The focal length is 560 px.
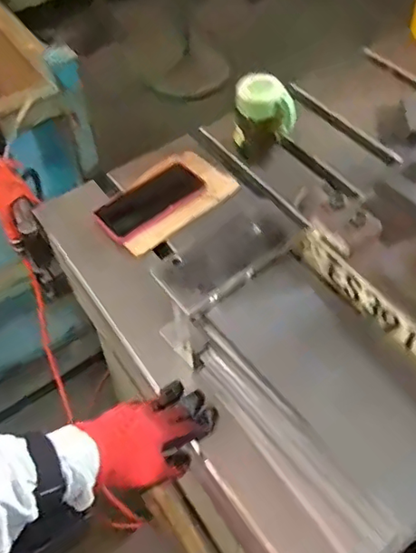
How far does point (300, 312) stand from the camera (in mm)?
625

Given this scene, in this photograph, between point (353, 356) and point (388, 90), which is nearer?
point (353, 356)

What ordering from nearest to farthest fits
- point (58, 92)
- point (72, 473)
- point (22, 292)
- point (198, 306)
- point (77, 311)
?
point (72, 473) < point (198, 306) < point (58, 92) < point (22, 292) < point (77, 311)

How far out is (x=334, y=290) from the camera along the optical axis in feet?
2.026

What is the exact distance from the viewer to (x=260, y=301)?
62.1 centimetres

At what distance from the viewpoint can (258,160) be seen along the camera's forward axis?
0.852 m

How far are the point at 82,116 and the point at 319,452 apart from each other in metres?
0.777

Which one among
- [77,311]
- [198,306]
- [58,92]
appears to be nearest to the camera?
[198,306]

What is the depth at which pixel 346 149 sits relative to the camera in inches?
38.75

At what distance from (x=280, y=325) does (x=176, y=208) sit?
268 mm

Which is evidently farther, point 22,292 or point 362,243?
point 22,292

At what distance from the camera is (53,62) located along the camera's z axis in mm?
927

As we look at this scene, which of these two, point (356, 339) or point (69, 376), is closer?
point (356, 339)

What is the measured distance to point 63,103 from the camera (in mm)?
1022

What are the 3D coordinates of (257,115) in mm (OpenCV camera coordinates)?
(73, -237, 809)

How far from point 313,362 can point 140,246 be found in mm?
292

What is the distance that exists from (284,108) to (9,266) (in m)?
0.714

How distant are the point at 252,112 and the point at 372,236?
31.4 centimetres

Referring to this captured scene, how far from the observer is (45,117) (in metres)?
1.013

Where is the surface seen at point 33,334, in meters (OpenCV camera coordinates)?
(-0.440, 0.145, 1.397)

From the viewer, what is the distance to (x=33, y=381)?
1.746 meters

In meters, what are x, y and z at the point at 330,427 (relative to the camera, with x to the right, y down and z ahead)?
(0.136, 0.167, 0.635)

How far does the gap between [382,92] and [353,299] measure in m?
0.543
